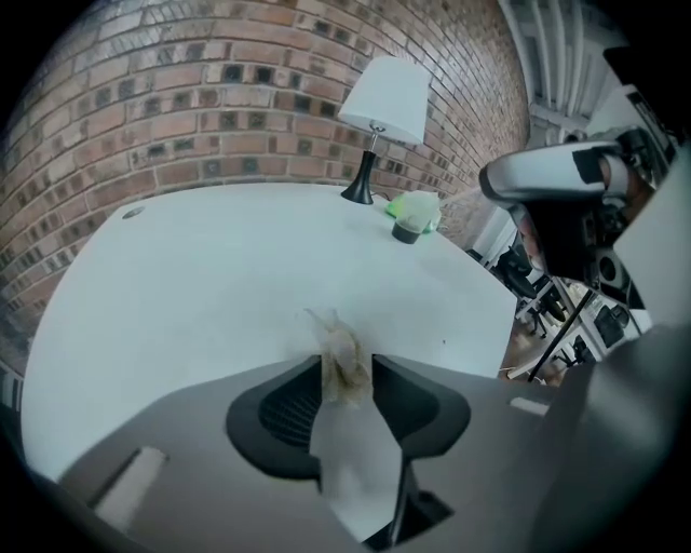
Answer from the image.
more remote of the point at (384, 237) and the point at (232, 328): the point at (384, 237)
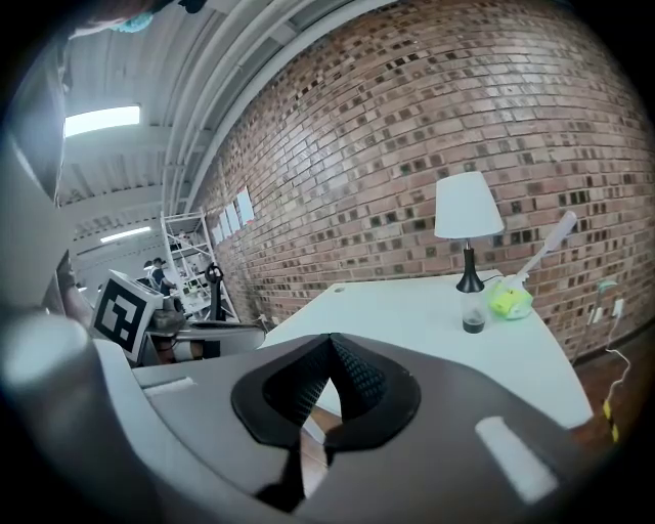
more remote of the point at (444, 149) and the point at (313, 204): the point at (313, 204)
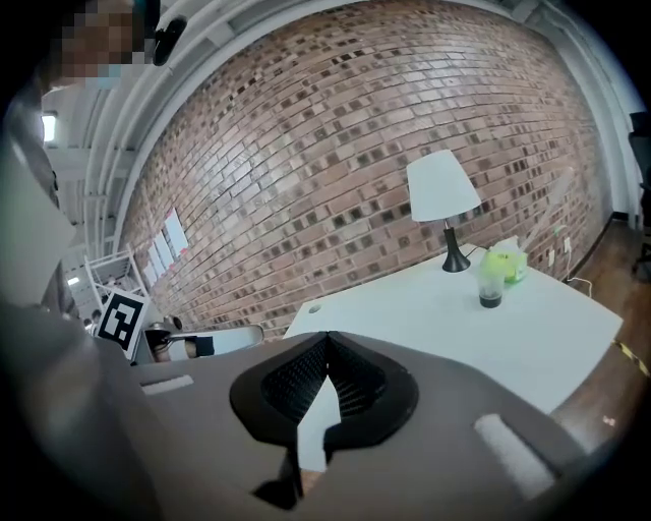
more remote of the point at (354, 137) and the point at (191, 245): the point at (191, 245)
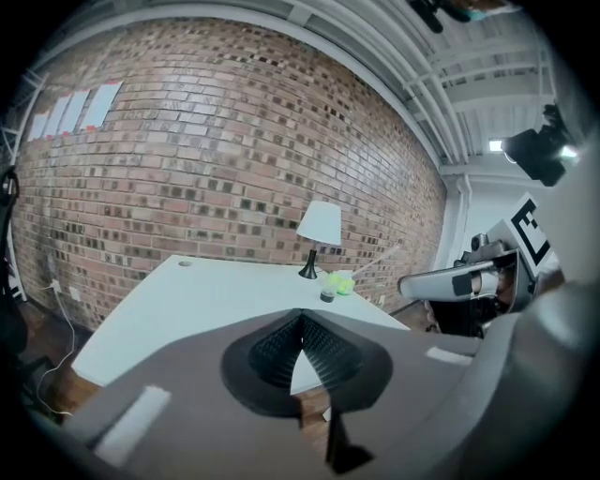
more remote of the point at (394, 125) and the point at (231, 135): the point at (394, 125)
